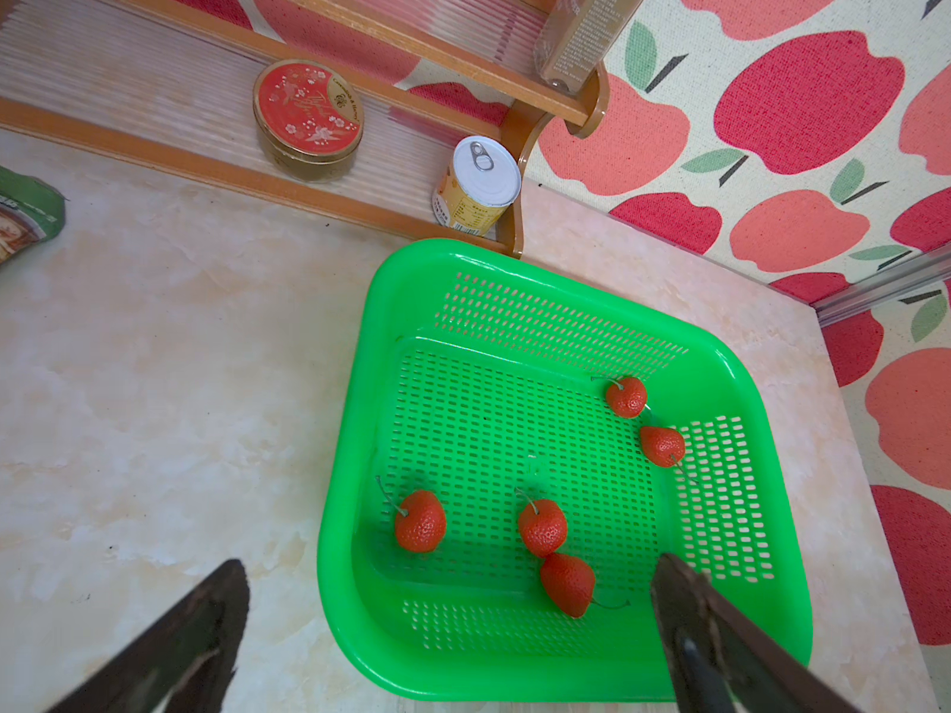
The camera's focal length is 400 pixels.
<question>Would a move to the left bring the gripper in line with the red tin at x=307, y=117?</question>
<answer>Yes</answer>
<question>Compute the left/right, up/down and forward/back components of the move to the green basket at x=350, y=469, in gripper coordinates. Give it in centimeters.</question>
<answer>5.2 centimeters left; 6.7 centimeters down; 10.7 centimeters forward</answer>
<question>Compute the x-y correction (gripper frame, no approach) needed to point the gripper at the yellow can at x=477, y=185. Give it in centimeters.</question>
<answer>3.1 centimeters right; 4.7 centimeters up</answer>
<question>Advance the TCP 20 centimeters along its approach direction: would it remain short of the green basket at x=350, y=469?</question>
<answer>No</answer>
